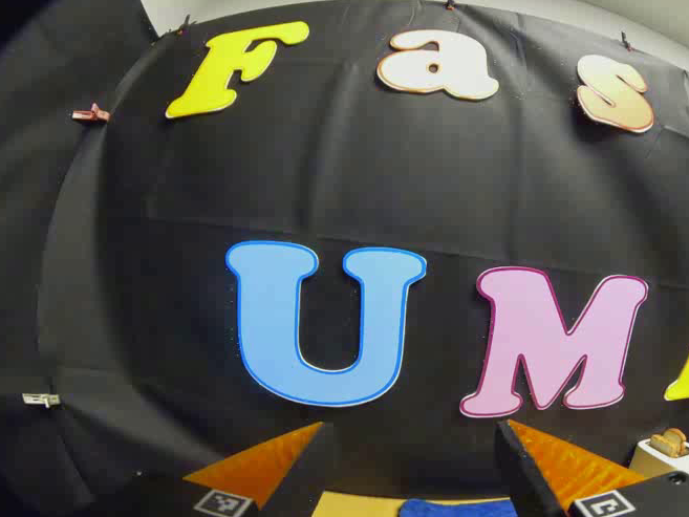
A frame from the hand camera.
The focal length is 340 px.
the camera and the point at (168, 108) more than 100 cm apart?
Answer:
no
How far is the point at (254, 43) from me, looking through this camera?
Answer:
It's roughly 64.5 cm from the lens.
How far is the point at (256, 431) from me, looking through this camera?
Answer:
I'd estimate 58.8 cm.
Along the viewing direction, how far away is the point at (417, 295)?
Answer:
Roughly 52.4 cm from the viewpoint.
